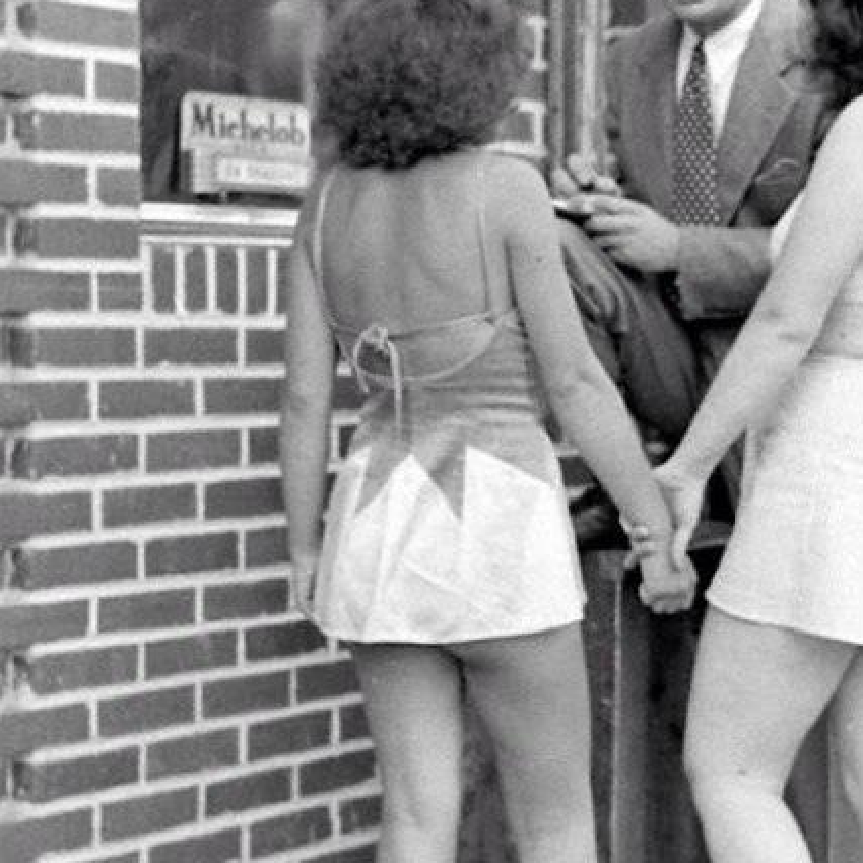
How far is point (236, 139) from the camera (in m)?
5.37
